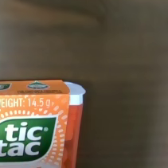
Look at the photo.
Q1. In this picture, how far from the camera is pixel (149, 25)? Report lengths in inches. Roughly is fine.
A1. 4

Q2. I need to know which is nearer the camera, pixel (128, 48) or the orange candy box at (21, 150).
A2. orange candy box at (21, 150)

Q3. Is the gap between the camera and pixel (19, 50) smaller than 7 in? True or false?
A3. True

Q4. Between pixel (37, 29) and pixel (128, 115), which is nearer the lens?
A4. pixel (37, 29)

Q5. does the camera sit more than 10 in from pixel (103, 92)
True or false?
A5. False

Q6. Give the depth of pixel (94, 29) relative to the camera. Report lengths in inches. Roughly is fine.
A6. 4

